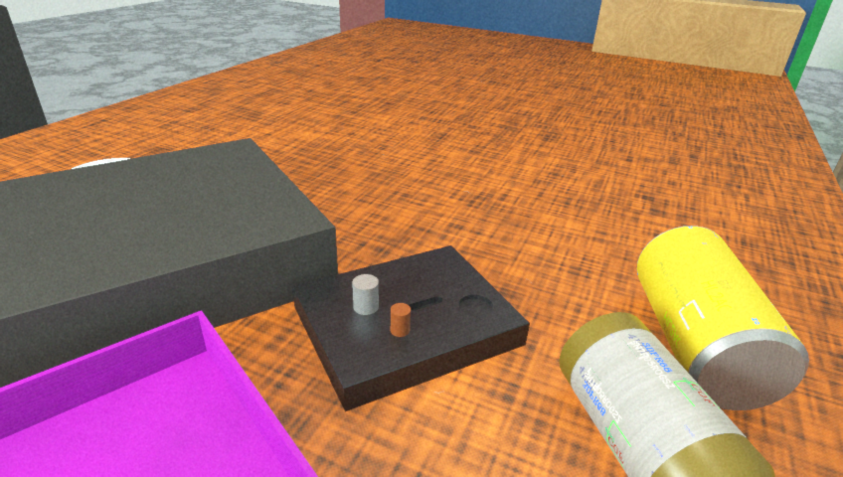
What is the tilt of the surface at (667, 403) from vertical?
71°.
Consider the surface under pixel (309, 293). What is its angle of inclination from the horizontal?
0°.
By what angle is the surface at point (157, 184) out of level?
0°.
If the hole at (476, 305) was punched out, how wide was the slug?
2.5 cm.
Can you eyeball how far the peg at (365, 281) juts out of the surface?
2.2 cm.
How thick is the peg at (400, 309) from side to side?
1.3 cm.
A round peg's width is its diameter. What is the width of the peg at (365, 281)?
1.7 cm.
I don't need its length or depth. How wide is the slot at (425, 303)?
0.8 cm.
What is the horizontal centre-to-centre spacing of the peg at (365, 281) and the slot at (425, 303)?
4.2 cm.
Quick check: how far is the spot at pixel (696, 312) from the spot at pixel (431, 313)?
16.7 cm.
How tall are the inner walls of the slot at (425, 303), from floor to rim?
0.5 cm.
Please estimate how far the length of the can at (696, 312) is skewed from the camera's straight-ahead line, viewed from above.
3°.
